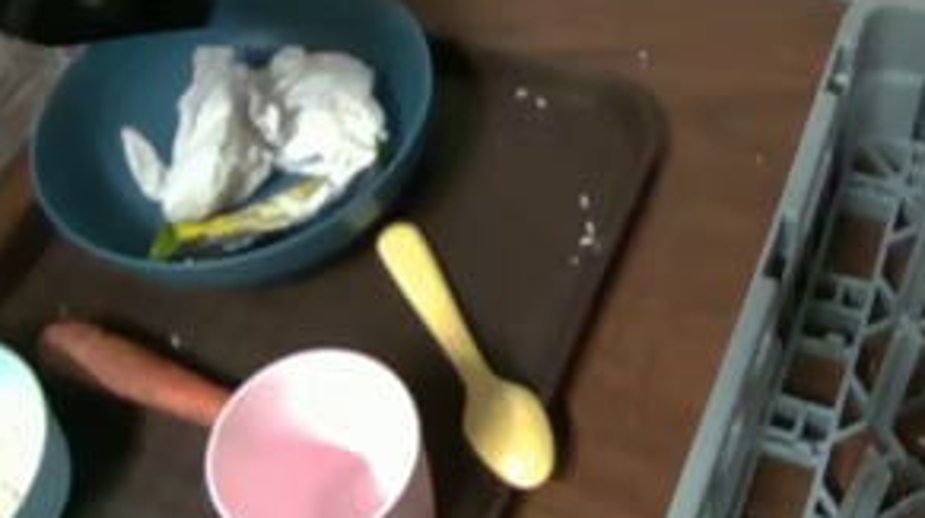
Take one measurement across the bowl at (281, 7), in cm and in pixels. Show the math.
Real span ≈ 19.9 cm
Opposite edges: (61, 233), (425, 37)
Span in pixels = √((425 − 61)² + (233 − 37)²) = 413 px
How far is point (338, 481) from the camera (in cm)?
41.6
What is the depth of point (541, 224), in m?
0.519
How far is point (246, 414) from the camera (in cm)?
38.2
